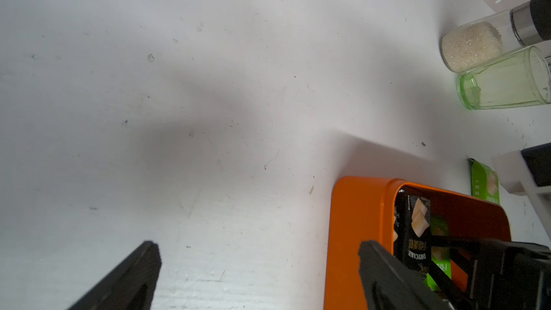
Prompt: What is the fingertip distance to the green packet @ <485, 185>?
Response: about 15.0 in

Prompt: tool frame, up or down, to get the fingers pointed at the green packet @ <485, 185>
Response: down

